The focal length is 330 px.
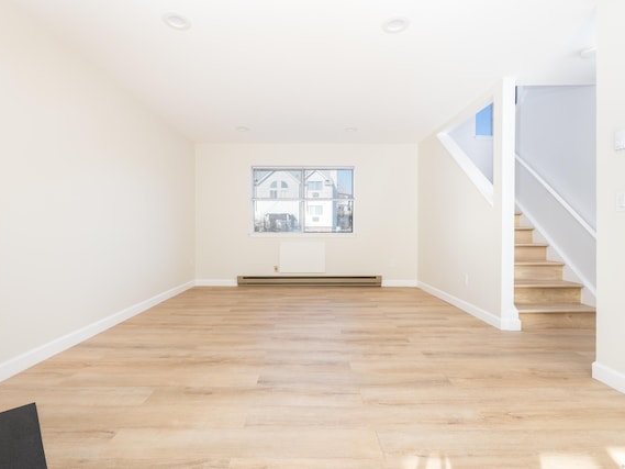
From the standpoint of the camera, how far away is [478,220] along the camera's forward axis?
3322mm

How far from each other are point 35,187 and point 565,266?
470cm

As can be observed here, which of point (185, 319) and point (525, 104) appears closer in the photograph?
point (185, 319)

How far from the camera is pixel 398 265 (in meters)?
5.20

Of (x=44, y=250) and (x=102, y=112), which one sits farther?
(x=102, y=112)

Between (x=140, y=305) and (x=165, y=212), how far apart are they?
4.00 ft

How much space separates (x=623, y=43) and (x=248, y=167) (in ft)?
14.2

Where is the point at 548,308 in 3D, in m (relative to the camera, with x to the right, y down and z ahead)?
(2.15, 0.67, 3.02)

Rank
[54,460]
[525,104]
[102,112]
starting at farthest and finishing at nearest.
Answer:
[525,104] → [102,112] → [54,460]

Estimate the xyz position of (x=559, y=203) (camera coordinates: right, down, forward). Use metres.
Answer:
(2.76, -0.34, 3.71)

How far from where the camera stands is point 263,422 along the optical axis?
1.44 meters

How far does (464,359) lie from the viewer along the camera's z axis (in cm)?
218

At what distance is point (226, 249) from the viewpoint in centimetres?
520

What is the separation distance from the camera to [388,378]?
1881mm

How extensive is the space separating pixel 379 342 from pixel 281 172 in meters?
3.55

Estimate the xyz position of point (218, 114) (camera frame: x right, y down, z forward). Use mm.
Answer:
(-1096, -1386, 3788)

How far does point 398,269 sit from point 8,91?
15.6ft

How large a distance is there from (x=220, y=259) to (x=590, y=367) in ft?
14.8

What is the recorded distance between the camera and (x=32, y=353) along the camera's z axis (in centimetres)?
203

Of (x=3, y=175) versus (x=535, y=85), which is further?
(x=535, y=85)

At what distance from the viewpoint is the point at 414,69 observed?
8.96 feet

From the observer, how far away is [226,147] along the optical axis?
518cm

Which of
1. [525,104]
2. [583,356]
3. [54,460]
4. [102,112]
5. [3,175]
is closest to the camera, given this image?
[54,460]
